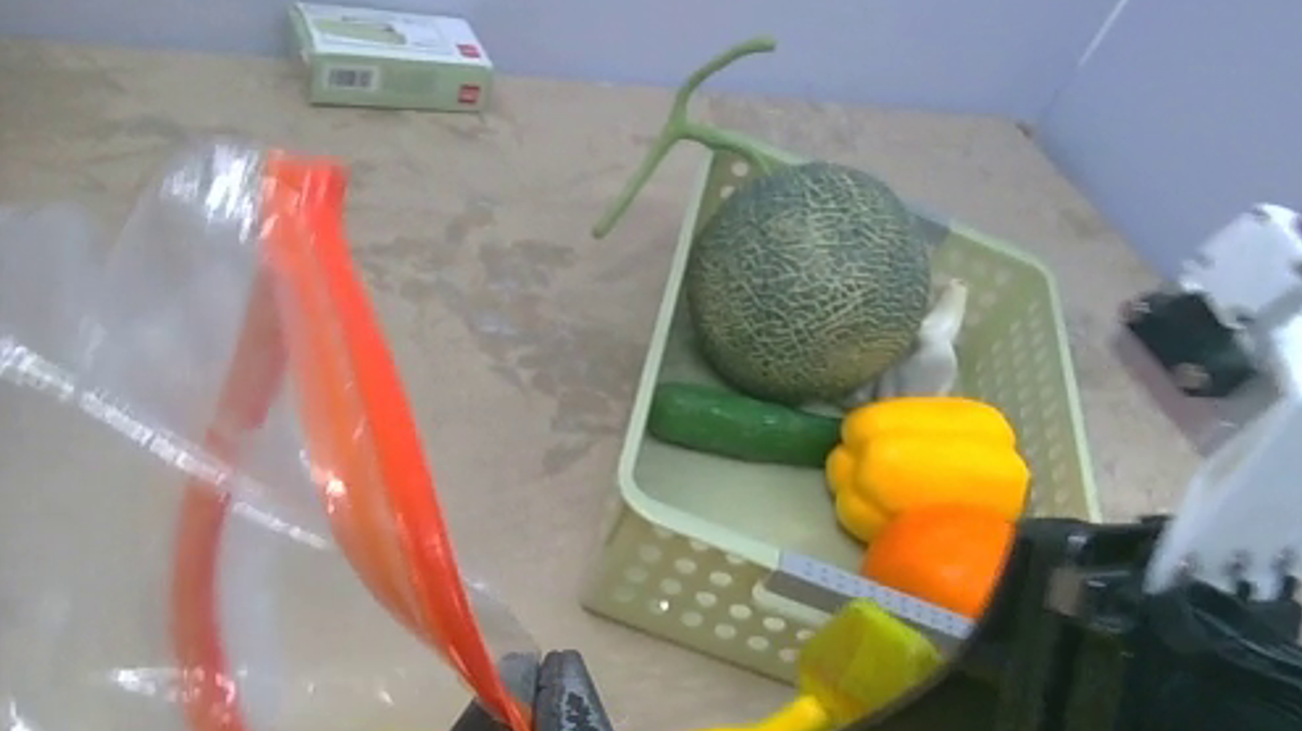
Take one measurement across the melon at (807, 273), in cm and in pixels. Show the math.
Real size: about 11.2 cm
Edges: (807, 164), (807, 403)
Size in pixels = 403 - 164 = 239 px
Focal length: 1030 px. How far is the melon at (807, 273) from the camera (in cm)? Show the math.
Depth = focal length * real size / size in pixels = 1030 * 11.2 / 239 = 48.3 cm
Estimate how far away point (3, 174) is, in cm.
48.7
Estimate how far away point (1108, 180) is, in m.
0.870
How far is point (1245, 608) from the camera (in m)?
0.218
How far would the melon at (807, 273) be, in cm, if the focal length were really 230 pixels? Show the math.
Depth = focal length * real size / size in pixels = 230 * 11.2 / 239 = 10.8 cm
